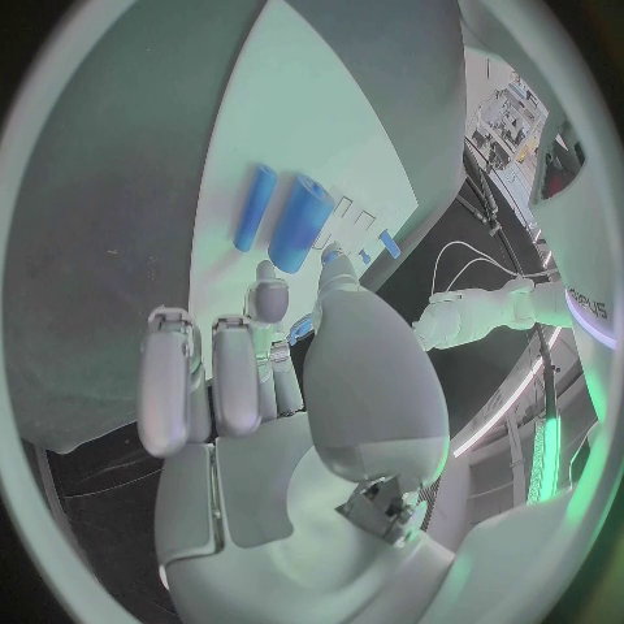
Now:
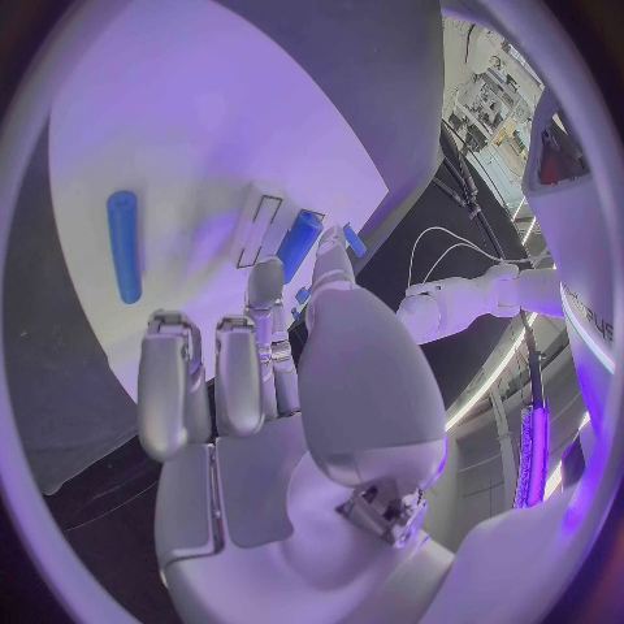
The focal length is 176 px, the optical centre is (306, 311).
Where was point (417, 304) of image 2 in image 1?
[440, 310]
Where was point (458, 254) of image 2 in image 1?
[479, 268]
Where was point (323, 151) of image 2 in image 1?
[378, 167]
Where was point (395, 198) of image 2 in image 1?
[424, 211]
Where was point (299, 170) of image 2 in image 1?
[362, 179]
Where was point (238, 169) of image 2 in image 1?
[328, 170]
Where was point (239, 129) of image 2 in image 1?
[336, 143]
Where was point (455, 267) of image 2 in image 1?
[476, 279]
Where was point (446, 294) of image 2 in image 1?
[466, 303]
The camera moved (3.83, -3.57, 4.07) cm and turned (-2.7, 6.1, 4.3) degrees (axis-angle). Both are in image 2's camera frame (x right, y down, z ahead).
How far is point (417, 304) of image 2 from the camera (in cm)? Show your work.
In image 1: (440, 310)
Lens distortion: too large to triangulate
Depth ≈ 33.8 cm
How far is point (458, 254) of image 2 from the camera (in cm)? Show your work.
In image 1: (479, 268)
Lens distortion: too large to triangulate
Depth ≈ 53.2 cm
